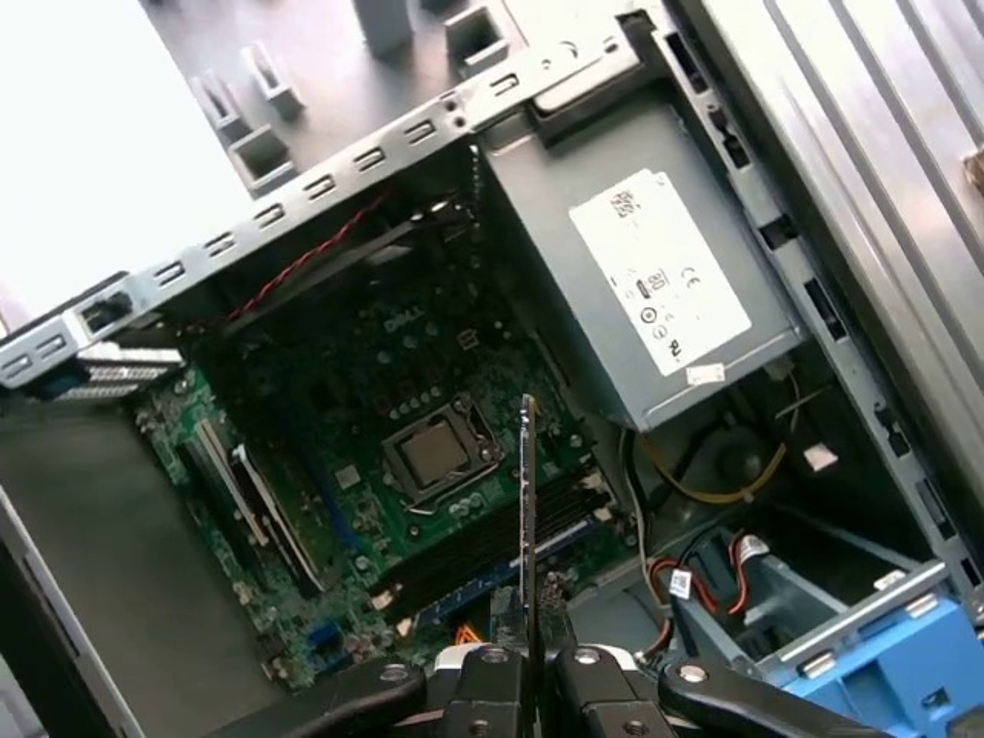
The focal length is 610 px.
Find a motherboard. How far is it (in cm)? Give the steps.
Position in the image: (335, 438)
Edges: (211, 548), (559, 385)
Apparent span = √((559 - 211)² + (548 - 385)²) = 384 px
True span ≈ 24.5 cm
Depth = focal length × true span / apparent span = 610 × 24.5 / 384 = 38.9 cm
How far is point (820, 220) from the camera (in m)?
0.234
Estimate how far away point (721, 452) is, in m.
0.401
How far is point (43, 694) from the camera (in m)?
0.232
